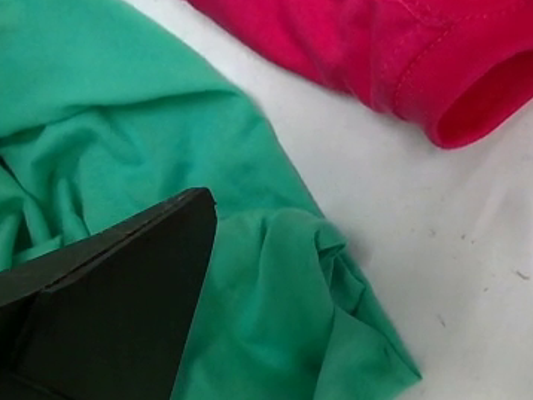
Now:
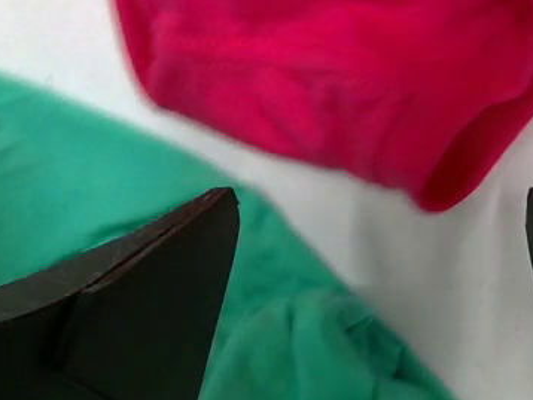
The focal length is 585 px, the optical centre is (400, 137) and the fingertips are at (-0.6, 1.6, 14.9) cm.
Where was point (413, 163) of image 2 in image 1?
[436, 92]
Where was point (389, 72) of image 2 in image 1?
out of view
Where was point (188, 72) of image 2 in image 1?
out of view
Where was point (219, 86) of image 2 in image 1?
out of view
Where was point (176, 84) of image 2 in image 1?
out of view
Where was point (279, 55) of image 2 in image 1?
out of view
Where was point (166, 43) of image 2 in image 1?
out of view
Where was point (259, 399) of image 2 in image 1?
[210, 305]
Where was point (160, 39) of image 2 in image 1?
out of view
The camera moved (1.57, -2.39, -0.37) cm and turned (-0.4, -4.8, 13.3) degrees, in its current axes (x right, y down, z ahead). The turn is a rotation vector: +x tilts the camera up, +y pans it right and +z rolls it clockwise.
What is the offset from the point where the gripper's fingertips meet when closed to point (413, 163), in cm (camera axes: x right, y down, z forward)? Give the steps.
Match in image 1: (436, 92)
Lens distortion: small
With the camera's turn undone = (436, 92) rotated by (0.4, 4.8, -13.3) degrees = (473, 75)
Disparity in y = 75 - 163 = -88 px
Pixels from centre = 75 - 137 = -62 px
Depth = (focal length * move down - pixels from centre * move ahead) / disparity = (585 * (-2.39) - (-62) * (-0.37)) / (-88) = (-1398.15 - 22.94) / (-88) = -1421.09 / (-88) = 16.1 cm
Right of the camera = (x - centre x) * depth / focal length = (413 - 400) * 16.1 / 585 = 0.4 cm
Down from the camera = (y - centre y) * depth / focal length = (163 - 137) * 16.1 / 585 = 0.7 cm
From the fingertips = (right, down, depth) - fingertips = (0.4, 0.7, 16.1) - (-0.6, 1.6, 14.9) = (1.0, -0.9, 1.2) cm
Between the fingers? maybe
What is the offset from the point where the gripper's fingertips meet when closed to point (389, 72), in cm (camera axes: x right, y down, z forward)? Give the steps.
Match in image 1: out of view, so can't triangulate
Depth ~ 16.5 cm
Right of the camera = (x - centre x) * depth / focal length = (389 - 400) * 16.5 / 585 = -0.3 cm
Down from the camera = (y - centre y) * depth / focal length = (72 - 137) * 16.5 / 585 = -1.8 cm
From the fingertips = (right, down, depth) - fingertips = (-0.3, -1.8, 16.5) - (-0.6, 1.6, 14.9) = (0.3, -3.4, 1.6) cm
Between the fingers? no
